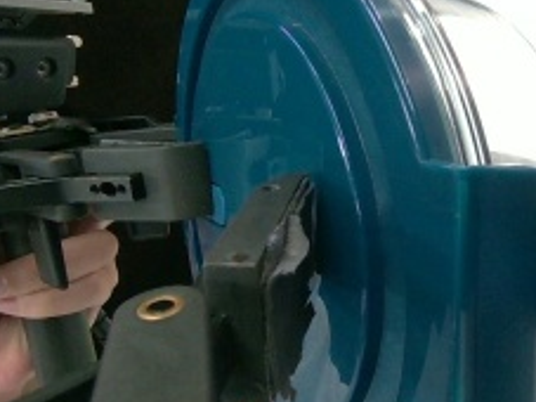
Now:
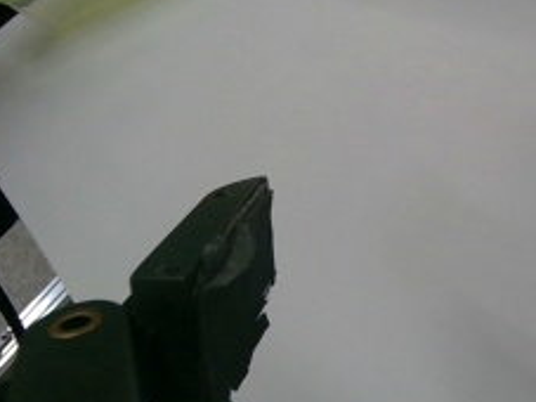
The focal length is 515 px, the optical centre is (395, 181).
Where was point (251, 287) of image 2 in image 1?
on the gripper
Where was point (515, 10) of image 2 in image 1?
out of view
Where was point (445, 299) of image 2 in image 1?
out of view
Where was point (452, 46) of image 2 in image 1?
out of view
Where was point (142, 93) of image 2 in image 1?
out of view
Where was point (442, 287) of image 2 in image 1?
out of view
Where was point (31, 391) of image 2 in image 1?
on the gripper
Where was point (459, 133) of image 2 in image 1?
out of view
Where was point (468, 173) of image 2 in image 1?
out of view
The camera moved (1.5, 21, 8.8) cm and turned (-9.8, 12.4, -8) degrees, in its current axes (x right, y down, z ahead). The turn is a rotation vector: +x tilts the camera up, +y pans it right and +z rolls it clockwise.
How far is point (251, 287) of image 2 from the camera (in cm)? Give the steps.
Match in image 1: it moves with the camera, so can't triangulate
Estimated depth ~ 8.7 cm
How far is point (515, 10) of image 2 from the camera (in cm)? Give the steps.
Match in image 1: out of view, so can't triangulate
Estimated depth ~ 24.2 cm
